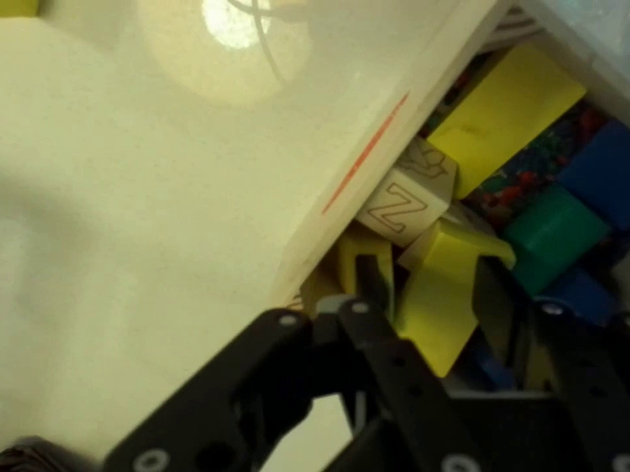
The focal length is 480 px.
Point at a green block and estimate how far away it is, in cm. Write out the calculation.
Pixel: (552, 236)
Opposite edges: (526, 210), (572, 264)
Apparent size = √((572 - 526)² + (264 - 210)²) = 71 px
Actual size ≈ 2.7 cm
Distance = focal length × actual size / apparent size = 480 × 2.7 / 71 = 18.3 cm
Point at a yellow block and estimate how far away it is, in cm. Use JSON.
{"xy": [449, 288], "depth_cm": 17.1}
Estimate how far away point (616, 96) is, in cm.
17.1
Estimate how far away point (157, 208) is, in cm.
22.2
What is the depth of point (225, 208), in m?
0.22
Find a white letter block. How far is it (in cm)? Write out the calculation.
Pixel: (403, 204)
Opposite edges: (383, 237), (444, 154)
Apparent size = √((444 - 383)² + (237 - 154)²) = 103 px
Actual size ≈ 3.9 cm
Distance = focal length × actual size / apparent size = 480 × 3.9 / 103 = 18.2 cm
